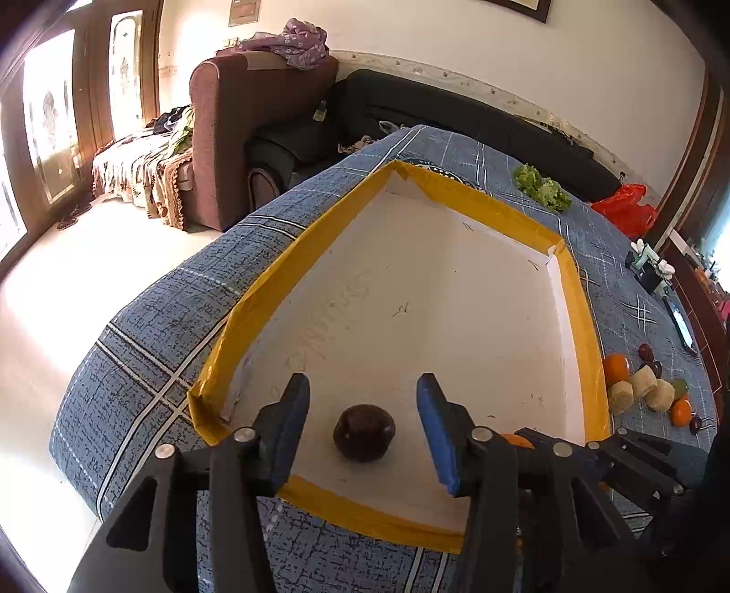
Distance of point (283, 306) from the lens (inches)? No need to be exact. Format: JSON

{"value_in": 7}

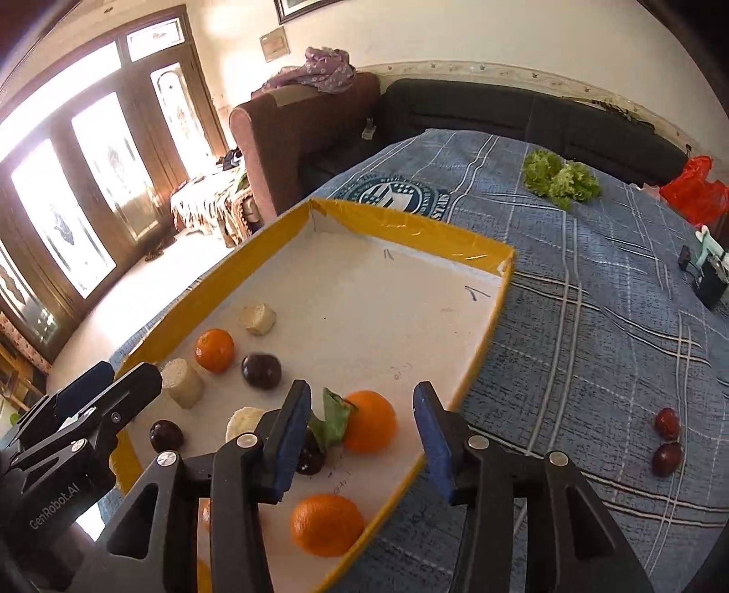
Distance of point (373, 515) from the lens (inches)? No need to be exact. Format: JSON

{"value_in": 5}

